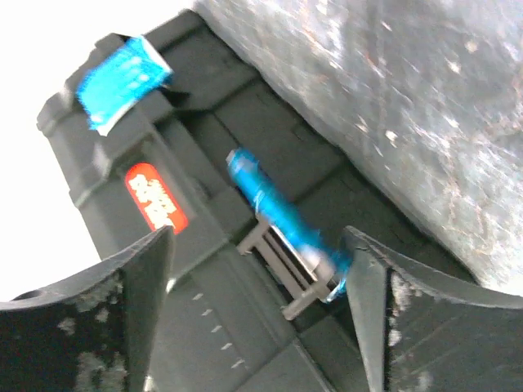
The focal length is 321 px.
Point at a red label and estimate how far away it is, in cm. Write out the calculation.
Pixel: (157, 196)
Opposite edges: (139, 210), (170, 190)
Size in the image = sqrt((170 - 139)^2 + (210 - 190)^2) = 37 px
Real size: about 2.8 cm
Depth = focal length * real size / size in the image = 321 * 2.8 / 37 = 24.3 cm
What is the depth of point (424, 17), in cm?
11.2
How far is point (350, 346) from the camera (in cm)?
16.8
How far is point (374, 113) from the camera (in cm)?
17.7
